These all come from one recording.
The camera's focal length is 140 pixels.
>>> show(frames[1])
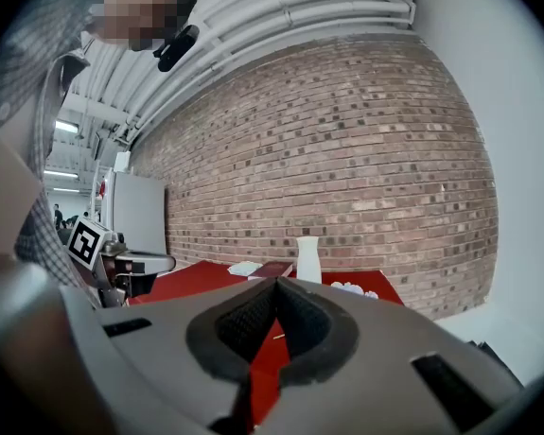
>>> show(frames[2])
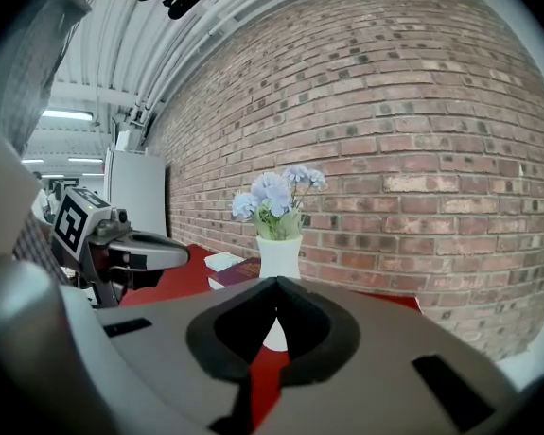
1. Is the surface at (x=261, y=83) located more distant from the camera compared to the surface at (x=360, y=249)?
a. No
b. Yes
b. Yes
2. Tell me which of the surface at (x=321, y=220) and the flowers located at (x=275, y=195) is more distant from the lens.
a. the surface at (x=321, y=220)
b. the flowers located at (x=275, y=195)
a. the surface at (x=321, y=220)
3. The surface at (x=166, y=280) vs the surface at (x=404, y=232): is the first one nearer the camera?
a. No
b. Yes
a. No
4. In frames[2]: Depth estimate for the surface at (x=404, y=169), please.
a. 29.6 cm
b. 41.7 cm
a. 29.6 cm
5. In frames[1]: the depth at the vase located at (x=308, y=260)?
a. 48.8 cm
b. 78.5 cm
a. 48.8 cm
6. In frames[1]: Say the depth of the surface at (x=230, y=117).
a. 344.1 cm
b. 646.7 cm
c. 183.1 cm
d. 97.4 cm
d. 97.4 cm
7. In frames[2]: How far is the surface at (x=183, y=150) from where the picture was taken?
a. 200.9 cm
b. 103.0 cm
b. 103.0 cm
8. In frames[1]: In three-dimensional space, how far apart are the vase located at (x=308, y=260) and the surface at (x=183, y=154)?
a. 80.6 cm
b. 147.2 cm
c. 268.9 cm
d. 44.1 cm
b. 147.2 cm
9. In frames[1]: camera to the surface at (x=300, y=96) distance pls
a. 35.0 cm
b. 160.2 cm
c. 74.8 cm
c. 74.8 cm
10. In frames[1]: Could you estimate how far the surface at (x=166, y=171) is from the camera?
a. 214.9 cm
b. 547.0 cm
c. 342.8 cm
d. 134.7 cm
d. 134.7 cm
